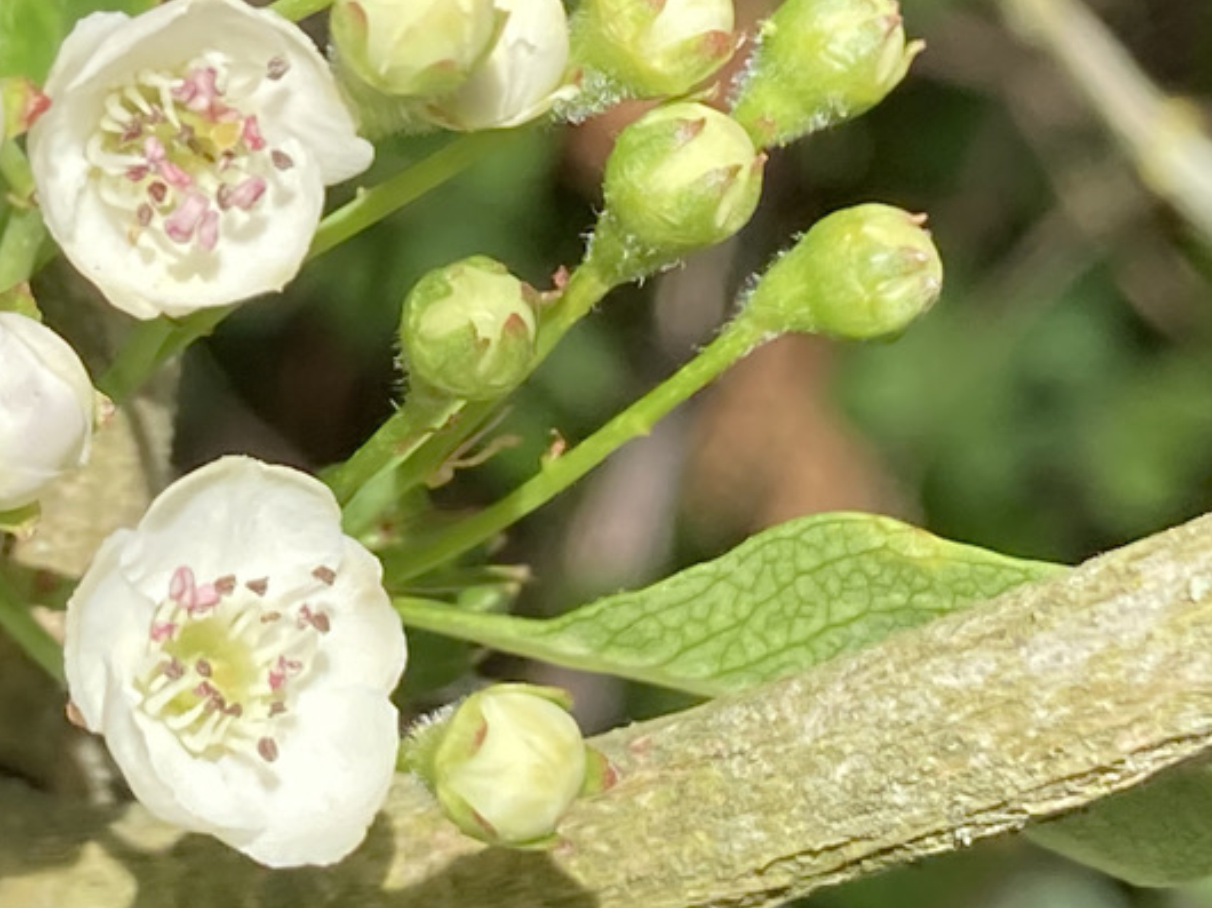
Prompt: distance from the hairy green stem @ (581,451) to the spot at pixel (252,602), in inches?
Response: 0.6

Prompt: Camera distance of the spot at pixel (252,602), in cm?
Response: 13.3

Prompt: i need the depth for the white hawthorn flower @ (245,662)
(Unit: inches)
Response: 5.3

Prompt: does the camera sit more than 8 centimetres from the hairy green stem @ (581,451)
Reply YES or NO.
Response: YES

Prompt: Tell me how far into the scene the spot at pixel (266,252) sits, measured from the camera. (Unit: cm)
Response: 12.9

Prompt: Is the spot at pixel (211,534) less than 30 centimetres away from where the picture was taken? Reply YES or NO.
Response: YES

